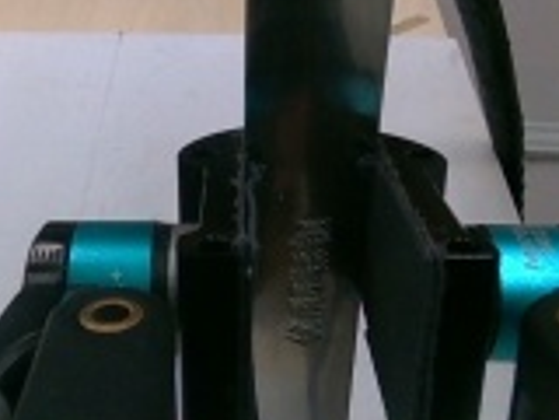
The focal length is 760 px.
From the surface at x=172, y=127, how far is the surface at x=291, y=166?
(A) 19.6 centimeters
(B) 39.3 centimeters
B
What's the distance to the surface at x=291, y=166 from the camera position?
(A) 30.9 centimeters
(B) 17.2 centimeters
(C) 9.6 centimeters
C
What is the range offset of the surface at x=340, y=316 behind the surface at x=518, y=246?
2.2 centimeters
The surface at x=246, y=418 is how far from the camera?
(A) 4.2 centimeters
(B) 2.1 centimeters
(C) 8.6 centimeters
C
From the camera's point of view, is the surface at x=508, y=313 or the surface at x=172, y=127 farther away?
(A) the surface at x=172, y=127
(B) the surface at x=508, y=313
A
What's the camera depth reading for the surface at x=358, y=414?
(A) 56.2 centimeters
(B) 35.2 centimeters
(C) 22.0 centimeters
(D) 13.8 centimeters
B
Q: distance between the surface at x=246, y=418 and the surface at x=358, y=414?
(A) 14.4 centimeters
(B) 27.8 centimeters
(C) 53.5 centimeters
B
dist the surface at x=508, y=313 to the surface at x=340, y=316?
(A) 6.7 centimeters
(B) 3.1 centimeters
B
